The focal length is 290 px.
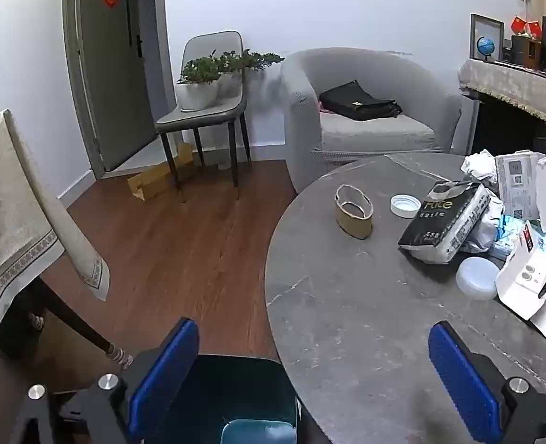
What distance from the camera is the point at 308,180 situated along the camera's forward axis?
1.109 metres

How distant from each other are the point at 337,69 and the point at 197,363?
1409mm

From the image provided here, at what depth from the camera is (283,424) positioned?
20.88 inches

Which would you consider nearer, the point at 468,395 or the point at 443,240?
the point at 468,395

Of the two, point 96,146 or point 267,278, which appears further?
point 96,146

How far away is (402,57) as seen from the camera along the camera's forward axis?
47.08 inches

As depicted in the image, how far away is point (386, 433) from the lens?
0.363 ft

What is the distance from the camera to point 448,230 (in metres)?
0.177

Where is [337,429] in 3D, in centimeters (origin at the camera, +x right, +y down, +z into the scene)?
(3.0, 10.6, 11.8)

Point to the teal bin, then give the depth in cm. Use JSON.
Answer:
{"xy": [228, 427], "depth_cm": 53.5}

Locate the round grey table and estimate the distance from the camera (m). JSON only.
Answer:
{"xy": [351, 315], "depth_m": 0.180}

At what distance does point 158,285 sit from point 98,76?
1882mm

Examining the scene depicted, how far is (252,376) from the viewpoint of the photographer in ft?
1.439

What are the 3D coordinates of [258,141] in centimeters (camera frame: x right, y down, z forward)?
(-9.4, -49.1, 173.0)

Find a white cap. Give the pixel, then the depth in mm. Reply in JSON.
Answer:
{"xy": [405, 206], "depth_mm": 269}

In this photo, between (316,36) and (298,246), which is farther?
(316,36)

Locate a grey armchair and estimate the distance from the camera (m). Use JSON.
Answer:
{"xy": [377, 134], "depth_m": 1.001}

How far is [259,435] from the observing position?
51.3 cm

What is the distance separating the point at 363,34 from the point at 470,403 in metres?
1.682

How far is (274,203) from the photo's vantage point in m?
1.334

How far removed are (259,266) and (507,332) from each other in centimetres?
88.1
